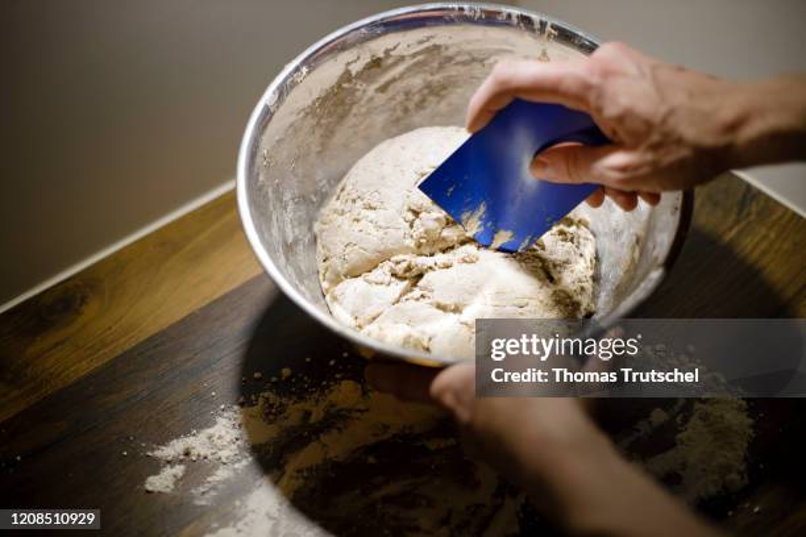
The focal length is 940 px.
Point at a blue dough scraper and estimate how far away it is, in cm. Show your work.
Location: (507, 177)
Edge pixels: (458, 221), (585, 113)
Apparent span = √((585 - 458)² + (221 - 113)²) = 167 px
Actual span ≈ 11.3 cm
Depth = focal length × actual span / apparent span = 940 × 11.3 / 167 = 63.6 cm
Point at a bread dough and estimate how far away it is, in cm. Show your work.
Location: (435, 255)
Edge pixels: (319, 219), (593, 306)
Apparent span = √((593 - 319)² + (306 - 219)²) = 287 px
Actual span ≈ 20.5 cm
Depth = focal length × actual span / apparent span = 940 × 20.5 / 287 = 67.1 cm
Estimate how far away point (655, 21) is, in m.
0.768
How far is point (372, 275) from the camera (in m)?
0.670
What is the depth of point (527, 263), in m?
0.662
